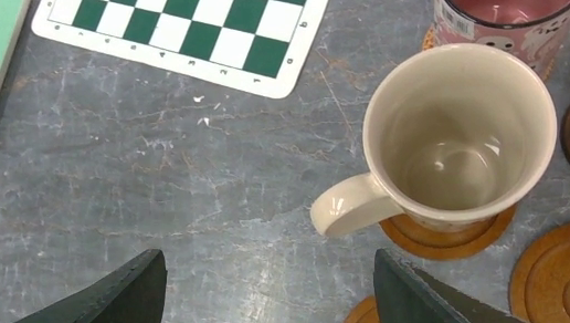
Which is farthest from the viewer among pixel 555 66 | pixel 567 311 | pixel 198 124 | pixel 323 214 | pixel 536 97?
pixel 198 124

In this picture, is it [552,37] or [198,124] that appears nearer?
[552,37]

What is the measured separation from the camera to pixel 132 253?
0.445 meters

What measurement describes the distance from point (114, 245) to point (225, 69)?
7.90 inches

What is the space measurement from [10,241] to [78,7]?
26.7cm

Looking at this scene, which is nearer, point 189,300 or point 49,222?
point 189,300

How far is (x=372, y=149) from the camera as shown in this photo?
0.259m

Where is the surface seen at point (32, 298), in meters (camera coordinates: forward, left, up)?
(0.465, 0.256, -0.138)

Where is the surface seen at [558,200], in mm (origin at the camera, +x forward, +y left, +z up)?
(354, -202, -29)

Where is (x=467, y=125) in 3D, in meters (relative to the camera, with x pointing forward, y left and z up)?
(0.334, -0.126, 0.024)

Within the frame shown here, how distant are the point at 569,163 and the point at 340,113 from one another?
0.589ft

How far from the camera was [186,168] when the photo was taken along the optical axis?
450 mm

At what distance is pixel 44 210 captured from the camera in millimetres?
487

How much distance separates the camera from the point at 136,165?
468mm

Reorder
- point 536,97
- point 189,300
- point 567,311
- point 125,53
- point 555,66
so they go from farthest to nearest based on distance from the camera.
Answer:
point 125,53 > point 189,300 > point 555,66 > point 567,311 > point 536,97

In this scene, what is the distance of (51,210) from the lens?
1.592ft

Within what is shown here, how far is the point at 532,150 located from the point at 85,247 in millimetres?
399

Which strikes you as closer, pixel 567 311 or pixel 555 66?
pixel 567 311

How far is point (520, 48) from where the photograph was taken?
0.289m

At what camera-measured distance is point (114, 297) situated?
98mm

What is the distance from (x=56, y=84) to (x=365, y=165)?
0.350 meters

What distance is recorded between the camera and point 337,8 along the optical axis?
44.7 cm

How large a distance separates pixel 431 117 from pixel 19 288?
1.411 feet
